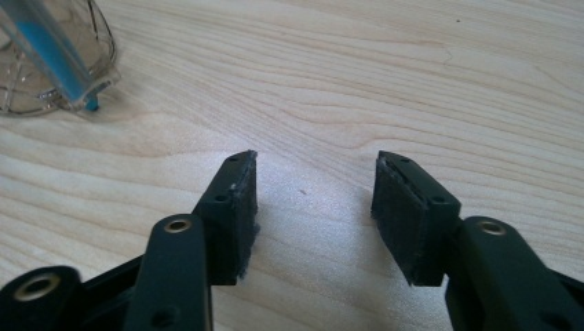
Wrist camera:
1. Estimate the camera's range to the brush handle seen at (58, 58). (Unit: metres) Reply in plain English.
From the viewpoint of this photo, the brush handle seen at (58, 58) is 0.106 m away.
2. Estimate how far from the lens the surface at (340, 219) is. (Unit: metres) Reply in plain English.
The surface at (340, 219) is at a depth of 0.108 m.
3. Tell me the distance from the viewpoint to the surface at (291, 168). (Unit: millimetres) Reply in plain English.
The depth of the surface at (291, 168) is 119 mm.
